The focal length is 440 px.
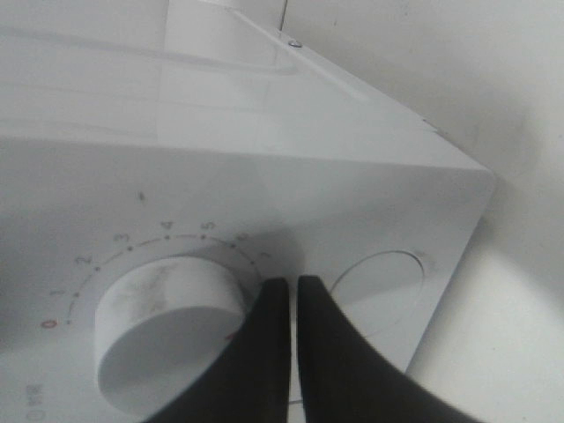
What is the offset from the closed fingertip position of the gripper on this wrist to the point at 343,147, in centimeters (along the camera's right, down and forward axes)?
(1.7, -4.4, 0.1)

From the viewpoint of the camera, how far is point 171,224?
103mm

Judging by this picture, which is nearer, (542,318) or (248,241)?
(248,241)

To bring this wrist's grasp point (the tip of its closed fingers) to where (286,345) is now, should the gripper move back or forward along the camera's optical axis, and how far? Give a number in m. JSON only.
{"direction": "back", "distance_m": 0.020}

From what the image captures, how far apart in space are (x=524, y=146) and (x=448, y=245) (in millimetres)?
45

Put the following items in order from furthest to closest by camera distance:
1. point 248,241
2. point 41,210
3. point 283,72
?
1. point 283,72
2. point 248,241
3. point 41,210

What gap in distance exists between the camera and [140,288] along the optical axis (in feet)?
0.329

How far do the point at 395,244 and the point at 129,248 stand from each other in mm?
76

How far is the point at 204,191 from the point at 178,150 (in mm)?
12

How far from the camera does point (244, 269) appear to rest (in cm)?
11.8

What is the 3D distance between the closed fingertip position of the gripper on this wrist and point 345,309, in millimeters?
29

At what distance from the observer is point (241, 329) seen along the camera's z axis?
0.090 meters

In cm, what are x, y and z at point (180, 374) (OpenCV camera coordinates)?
(-2.4, 4.2, 10.4)

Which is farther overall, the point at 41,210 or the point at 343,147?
the point at 343,147

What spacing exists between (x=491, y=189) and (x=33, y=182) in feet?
0.406

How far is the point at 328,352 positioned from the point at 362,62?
7.95 inches

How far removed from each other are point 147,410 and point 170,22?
209mm

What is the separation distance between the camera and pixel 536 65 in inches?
5.91

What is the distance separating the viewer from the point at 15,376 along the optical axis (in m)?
0.110

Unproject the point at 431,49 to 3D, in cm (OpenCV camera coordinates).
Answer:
(6.7, -6.5, 19.9)

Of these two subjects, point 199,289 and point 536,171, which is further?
point 536,171

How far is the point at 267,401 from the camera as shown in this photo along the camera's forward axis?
65 mm

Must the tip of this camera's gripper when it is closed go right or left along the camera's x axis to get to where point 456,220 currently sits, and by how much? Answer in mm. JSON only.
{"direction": "right", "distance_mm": 54}

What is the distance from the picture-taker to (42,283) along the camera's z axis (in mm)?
100

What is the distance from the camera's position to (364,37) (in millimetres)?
251

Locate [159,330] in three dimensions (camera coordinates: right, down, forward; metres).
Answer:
(-0.027, 0.029, 0.095)

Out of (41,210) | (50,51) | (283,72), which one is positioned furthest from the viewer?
(283,72)
